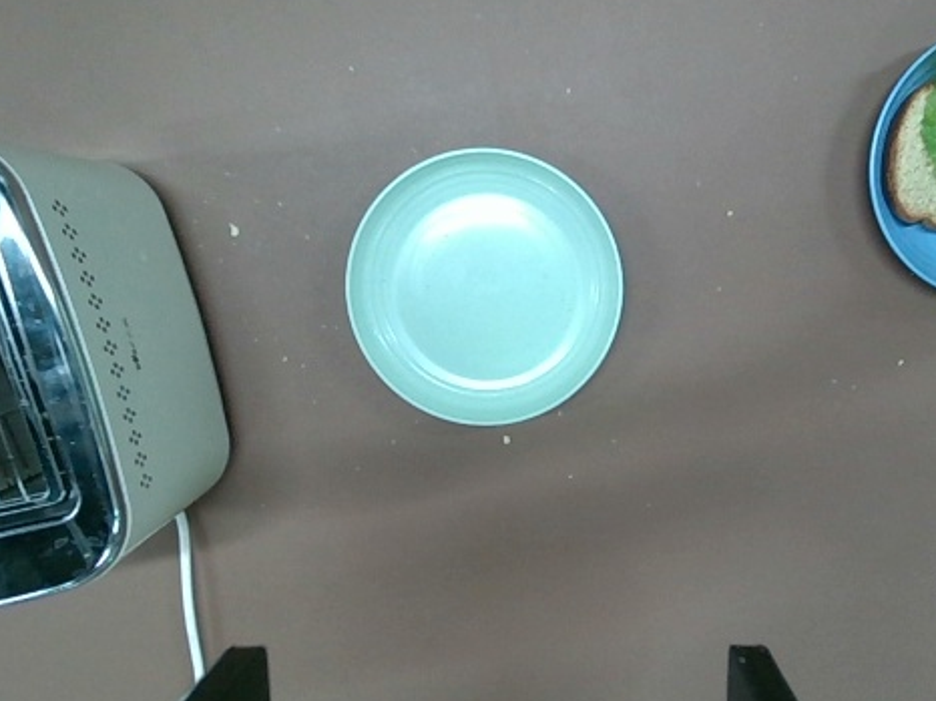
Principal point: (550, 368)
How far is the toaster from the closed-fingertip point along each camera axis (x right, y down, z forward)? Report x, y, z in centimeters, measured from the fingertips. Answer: [-24.6, -8.8, 23.2]
